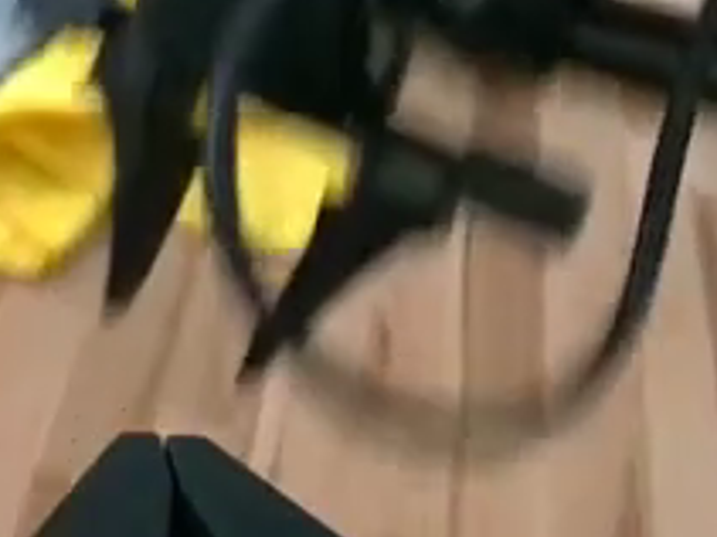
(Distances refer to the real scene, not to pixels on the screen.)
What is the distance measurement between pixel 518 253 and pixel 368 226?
0.28 metres

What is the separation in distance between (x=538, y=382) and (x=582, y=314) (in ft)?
0.20

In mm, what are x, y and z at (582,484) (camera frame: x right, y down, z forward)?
(97, 98, 535)

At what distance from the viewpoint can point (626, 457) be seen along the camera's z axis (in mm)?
555

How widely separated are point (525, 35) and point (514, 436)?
0.912 ft

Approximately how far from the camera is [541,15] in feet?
1.01

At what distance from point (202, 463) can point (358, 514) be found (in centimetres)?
39.9

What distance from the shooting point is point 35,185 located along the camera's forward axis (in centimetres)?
54.1

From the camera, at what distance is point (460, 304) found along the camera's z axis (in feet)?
1.93

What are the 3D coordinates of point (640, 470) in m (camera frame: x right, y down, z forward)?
(0.125, 0.094, 0.553)

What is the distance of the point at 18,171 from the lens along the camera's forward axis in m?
0.54

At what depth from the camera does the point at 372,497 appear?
493 mm

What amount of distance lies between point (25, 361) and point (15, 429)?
1.49 inches

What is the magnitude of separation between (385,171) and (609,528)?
0.25 meters

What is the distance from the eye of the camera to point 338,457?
0.50 meters

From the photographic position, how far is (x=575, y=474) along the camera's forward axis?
0.54 m

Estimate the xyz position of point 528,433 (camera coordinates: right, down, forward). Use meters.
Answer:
(0.074, 0.077, 0.542)

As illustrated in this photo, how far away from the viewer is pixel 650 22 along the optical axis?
78.9cm
